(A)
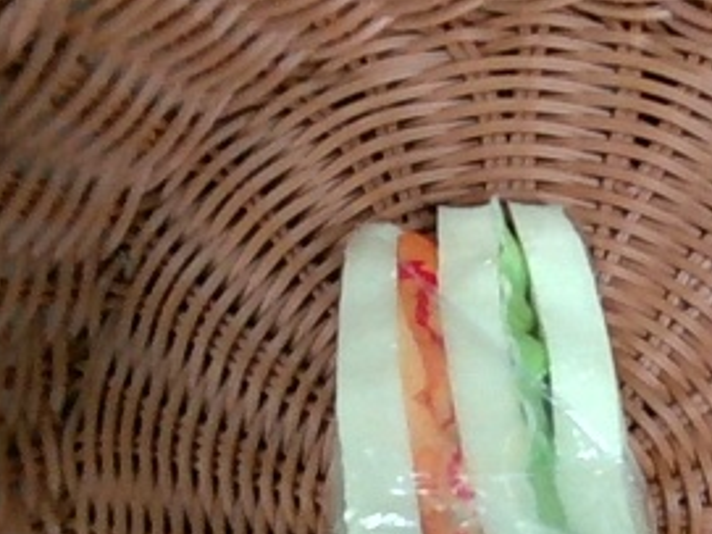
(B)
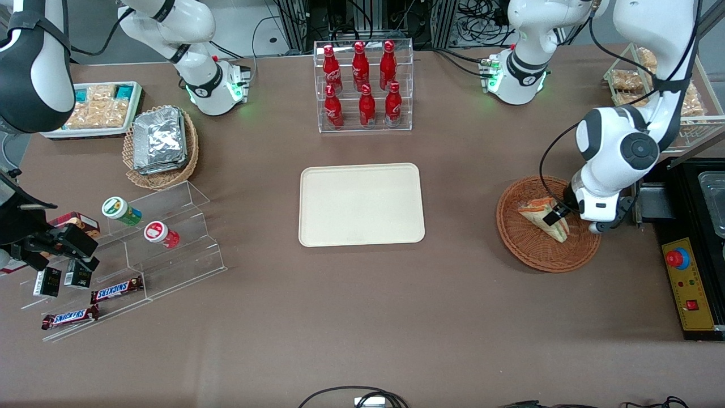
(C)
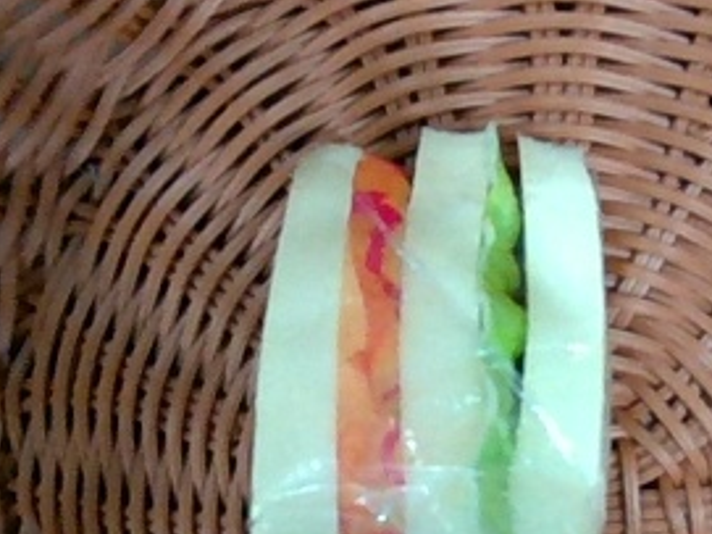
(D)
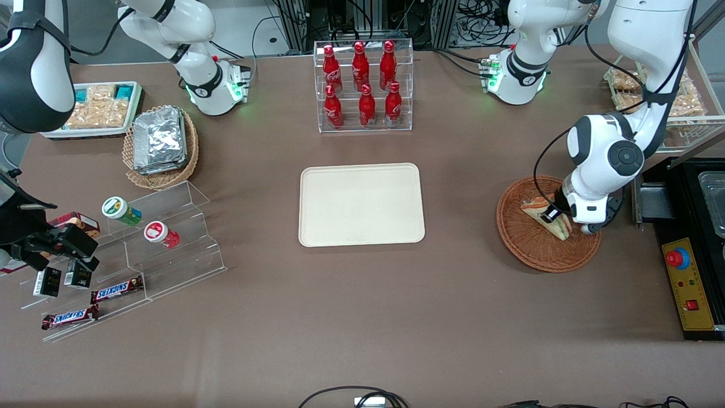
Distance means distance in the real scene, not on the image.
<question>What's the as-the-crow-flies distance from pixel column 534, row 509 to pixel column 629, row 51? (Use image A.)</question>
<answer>Roughly 10.6 centimeters</answer>
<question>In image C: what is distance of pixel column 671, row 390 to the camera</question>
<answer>Roughly 18.0 centimeters</answer>
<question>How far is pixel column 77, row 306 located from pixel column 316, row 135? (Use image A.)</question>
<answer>Roughly 6.7 centimeters</answer>
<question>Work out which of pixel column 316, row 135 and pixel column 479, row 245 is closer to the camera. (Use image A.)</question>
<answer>Pixel column 479, row 245</answer>
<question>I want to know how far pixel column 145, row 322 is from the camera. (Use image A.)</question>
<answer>Roughly 23.9 centimeters</answer>
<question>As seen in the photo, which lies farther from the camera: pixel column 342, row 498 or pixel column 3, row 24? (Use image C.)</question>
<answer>Pixel column 3, row 24</answer>
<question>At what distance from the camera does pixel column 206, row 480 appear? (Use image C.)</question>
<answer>Roughly 20.2 centimeters</answer>
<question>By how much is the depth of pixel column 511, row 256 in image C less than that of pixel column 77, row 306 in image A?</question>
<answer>9.0 centimeters</answer>
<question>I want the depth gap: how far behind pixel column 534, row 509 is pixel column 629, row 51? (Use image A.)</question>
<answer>Roughly 5.5 centimeters</answer>
